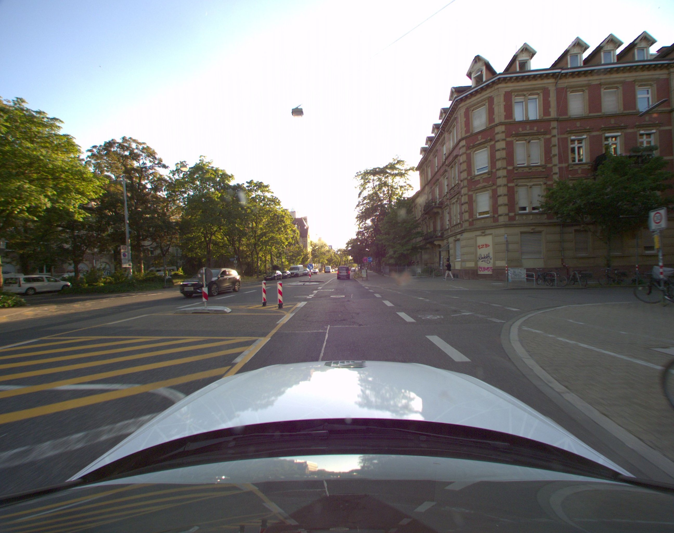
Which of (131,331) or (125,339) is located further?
(131,331)

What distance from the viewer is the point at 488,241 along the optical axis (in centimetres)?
2056

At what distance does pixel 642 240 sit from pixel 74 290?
152 feet

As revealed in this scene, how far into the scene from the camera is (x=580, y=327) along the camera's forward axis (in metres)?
5.70

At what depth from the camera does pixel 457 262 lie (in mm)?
24260

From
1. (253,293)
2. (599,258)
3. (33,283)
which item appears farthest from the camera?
(33,283)

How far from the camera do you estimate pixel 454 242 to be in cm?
2468

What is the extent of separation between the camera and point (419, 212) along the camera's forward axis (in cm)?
3951

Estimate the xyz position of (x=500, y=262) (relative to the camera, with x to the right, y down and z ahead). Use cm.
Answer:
(1248, -19, 1983)

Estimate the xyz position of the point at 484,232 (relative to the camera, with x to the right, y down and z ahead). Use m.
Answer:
(11.64, -2.64, 20.60)

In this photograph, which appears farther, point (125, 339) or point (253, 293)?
point (253, 293)

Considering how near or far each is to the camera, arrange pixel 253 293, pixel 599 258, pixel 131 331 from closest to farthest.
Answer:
pixel 131 331 < pixel 253 293 < pixel 599 258

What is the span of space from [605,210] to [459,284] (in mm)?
9679

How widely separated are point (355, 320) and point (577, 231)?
2185cm

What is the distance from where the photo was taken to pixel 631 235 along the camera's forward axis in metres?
18.8

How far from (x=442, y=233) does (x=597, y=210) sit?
14140 mm

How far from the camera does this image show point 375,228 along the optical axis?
40.3 meters

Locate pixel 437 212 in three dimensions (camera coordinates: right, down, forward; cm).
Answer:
(1142, -613, 3006)

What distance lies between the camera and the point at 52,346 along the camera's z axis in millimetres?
5175

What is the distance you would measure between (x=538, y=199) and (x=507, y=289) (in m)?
9.37

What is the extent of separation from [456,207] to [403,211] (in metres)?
9.20

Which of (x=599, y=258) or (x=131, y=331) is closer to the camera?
(x=131, y=331)

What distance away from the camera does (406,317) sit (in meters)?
7.44
